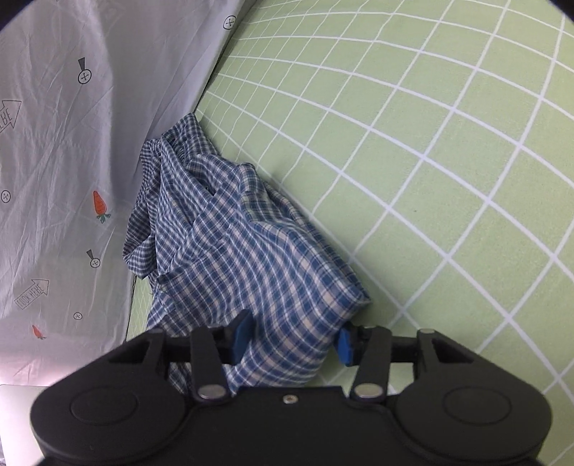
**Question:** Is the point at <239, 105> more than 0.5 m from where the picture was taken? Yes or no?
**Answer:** no

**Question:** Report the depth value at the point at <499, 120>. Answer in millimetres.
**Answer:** 99 mm

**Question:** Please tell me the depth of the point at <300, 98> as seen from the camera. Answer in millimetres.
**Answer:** 214 mm

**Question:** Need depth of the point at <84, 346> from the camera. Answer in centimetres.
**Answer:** 58.9 cm

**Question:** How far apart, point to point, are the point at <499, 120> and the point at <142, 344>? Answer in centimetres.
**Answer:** 19.3 cm

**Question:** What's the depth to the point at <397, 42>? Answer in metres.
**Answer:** 0.146 m

